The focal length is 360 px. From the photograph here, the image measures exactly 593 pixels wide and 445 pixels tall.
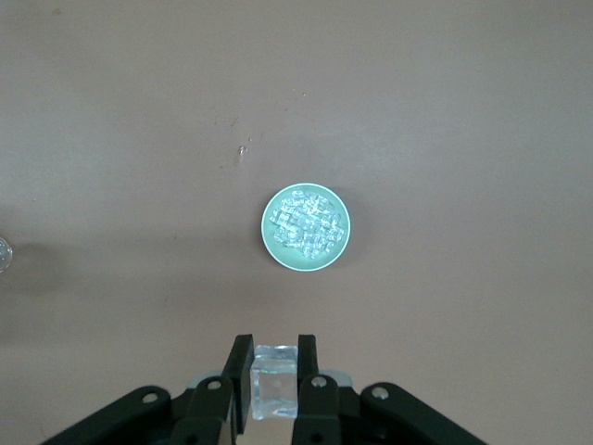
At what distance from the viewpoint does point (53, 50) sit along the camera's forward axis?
57.0cm

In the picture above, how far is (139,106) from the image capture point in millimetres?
578

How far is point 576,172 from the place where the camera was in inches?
22.78

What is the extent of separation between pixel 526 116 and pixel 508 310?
1.055ft

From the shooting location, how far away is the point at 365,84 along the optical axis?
570mm

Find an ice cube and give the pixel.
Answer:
(275, 382)

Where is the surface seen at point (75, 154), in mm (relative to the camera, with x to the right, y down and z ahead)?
(-369, -115, 588)

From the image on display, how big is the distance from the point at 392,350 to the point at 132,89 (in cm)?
61.5

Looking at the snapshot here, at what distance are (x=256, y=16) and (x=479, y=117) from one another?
39.0 cm

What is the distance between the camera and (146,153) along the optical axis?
0.586 metres

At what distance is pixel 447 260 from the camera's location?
59.8 cm

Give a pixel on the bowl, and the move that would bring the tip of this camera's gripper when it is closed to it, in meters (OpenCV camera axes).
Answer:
(307,228), offset (0.024, -0.053, 0.409)

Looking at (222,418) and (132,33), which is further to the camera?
(132,33)

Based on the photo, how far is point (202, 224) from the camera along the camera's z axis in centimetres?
59.8

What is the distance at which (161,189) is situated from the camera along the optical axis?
1.943 feet

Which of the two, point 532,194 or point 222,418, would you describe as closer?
point 222,418

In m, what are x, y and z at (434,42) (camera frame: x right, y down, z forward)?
(0.214, -0.287, 0.561)

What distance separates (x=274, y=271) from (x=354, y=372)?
226 mm

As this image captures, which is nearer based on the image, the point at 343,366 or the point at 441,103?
the point at 441,103
